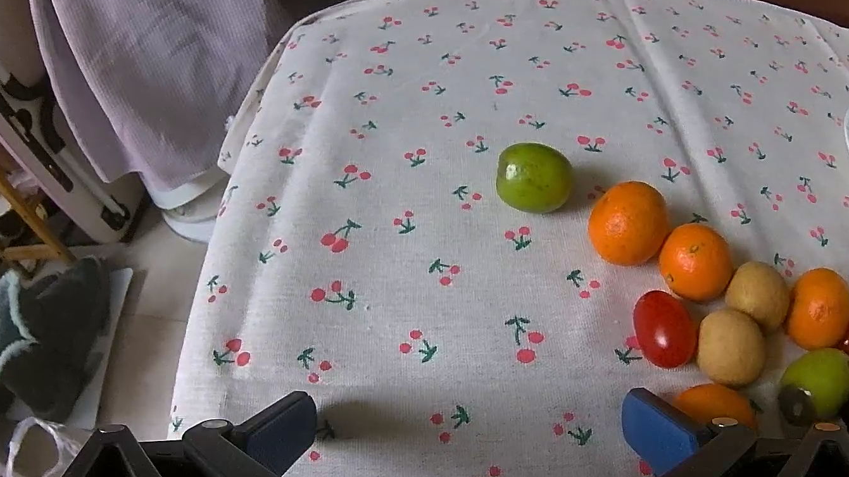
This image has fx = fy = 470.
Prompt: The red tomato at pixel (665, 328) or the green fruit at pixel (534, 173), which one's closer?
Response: The red tomato

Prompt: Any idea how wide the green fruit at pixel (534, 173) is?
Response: ~30 mm

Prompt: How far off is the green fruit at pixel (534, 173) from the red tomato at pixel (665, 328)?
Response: ~76 mm

